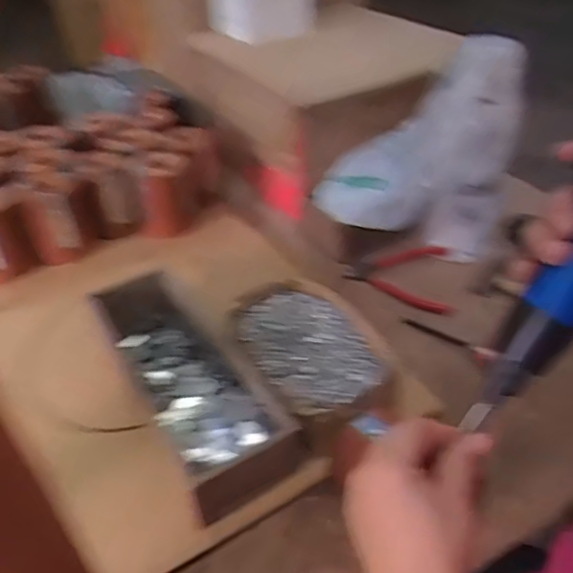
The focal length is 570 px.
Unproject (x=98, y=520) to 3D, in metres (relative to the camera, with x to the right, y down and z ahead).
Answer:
(-0.172, 0.214, 0.522)

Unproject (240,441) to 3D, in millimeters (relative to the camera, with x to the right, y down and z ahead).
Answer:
(-39, 131, 486)

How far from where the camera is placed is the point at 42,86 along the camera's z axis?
1.04 metres

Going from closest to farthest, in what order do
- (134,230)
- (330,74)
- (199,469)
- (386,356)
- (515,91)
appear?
(199,469) → (386,356) → (515,91) → (134,230) → (330,74)

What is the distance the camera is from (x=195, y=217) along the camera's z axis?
81.1 cm

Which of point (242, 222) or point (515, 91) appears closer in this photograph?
point (515, 91)

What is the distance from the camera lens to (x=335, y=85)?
0.96 meters

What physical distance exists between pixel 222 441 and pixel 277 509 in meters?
0.07

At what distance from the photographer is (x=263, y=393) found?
518 millimetres

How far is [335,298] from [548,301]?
0.33m

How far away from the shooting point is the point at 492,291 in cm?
70.1

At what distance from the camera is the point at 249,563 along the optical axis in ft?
1.50

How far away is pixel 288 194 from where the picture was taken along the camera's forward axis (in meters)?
0.82

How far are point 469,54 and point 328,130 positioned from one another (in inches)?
7.71

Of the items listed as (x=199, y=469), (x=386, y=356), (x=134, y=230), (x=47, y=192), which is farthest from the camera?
(x=134, y=230)

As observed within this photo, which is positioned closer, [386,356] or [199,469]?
[199,469]

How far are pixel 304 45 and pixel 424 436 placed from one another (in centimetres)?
71.7

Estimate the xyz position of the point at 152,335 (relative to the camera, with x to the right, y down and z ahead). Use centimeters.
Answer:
(-14.7, 5.4, 63.1)

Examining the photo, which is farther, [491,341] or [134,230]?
[134,230]

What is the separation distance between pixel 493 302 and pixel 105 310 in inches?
17.30

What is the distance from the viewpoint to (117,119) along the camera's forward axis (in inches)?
35.59

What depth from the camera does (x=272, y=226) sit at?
847 mm

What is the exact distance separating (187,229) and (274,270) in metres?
0.17
